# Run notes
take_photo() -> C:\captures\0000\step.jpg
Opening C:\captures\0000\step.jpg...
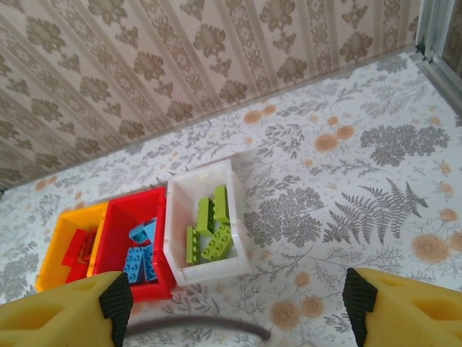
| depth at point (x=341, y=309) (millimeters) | 382 |
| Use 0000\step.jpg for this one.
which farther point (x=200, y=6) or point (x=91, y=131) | point (x=91, y=131) |
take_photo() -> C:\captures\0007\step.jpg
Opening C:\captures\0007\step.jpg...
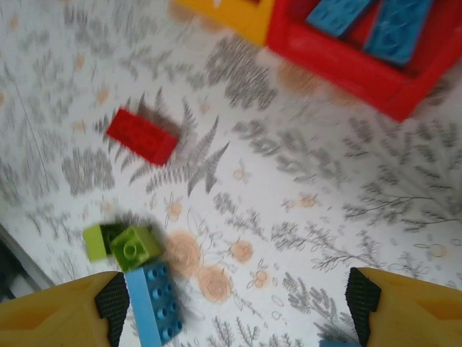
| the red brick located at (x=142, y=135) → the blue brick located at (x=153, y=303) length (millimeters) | 146 |
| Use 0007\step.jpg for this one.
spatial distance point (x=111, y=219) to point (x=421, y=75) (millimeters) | 286 |
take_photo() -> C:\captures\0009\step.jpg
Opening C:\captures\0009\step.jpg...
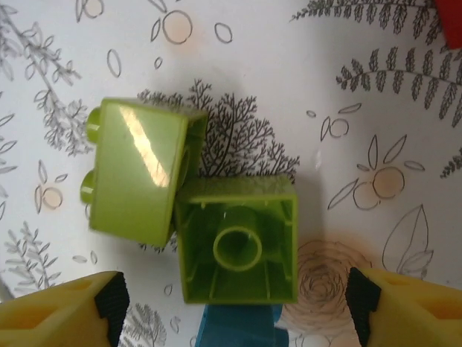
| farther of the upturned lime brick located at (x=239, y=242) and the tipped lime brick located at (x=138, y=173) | upturned lime brick |
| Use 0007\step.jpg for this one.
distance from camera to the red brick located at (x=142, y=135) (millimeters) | 270 |
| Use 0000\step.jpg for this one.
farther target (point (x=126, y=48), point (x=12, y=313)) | point (x=126, y=48) |
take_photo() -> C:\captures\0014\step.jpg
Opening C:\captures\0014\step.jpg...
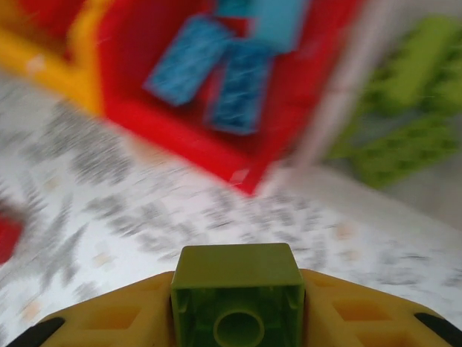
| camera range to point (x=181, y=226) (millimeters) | 225 |
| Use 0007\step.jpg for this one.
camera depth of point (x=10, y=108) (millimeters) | 361 |
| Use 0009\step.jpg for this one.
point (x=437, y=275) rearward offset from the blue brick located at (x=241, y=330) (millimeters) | 22 |
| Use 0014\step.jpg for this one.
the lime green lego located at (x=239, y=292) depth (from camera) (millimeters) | 79 |
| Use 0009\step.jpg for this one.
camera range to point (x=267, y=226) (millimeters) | 88 |
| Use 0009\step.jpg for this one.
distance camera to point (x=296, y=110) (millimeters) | 89 |
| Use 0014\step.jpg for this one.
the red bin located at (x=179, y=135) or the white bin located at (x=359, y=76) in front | white bin |
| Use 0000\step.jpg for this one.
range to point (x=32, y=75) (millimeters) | 610 |
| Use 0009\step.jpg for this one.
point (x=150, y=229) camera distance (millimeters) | 69 |
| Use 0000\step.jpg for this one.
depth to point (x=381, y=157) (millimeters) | 480 |
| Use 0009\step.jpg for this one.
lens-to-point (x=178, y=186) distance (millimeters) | 71 |
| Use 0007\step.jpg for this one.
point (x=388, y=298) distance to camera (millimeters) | 70 |
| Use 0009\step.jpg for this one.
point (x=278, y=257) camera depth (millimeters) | 83 |
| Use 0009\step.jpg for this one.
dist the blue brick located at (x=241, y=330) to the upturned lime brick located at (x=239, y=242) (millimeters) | 23 |
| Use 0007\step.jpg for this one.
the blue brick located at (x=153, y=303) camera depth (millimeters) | 236 |
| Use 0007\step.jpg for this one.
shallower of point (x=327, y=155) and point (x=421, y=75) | point (x=421, y=75) |
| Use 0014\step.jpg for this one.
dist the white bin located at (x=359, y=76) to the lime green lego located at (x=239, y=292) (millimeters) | 121 |
